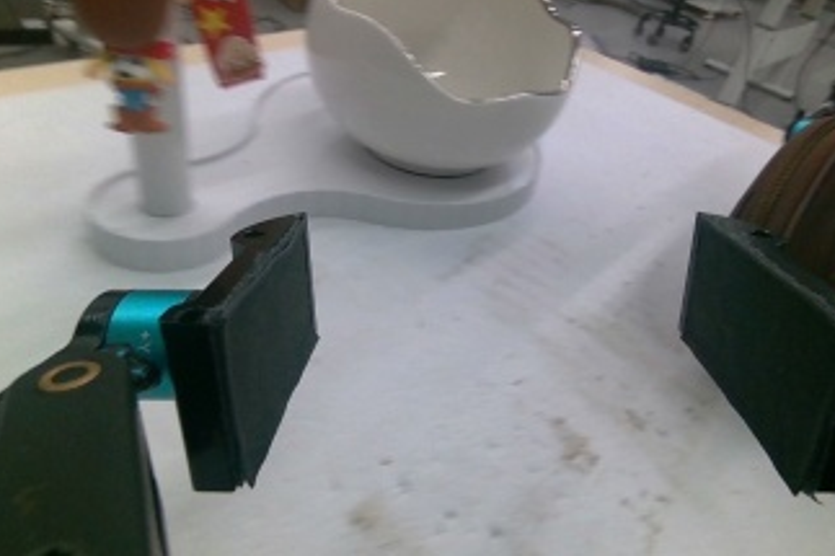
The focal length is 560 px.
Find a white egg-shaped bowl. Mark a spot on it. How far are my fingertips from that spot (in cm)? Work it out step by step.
Where the fingertips would meet: pixel (497, 282), depth ≈ 11.4 cm
White egg-shaped bowl: pixel (443, 45), depth ≈ 33.1 cm
Forward = object depth − fingertip depth = 33.1 − 11.4 = 21.7 cm
Right of the fingertips ≈ -1.4 cm
Down from the fingertips ≈ -12.6 cm
Distance = √(forward² + right² + down²) = √(21.7² + (-1.4)² + (-12.6)²) = 25.1 cm
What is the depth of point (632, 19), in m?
3.523
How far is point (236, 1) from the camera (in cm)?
18.9
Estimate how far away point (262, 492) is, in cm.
16.1
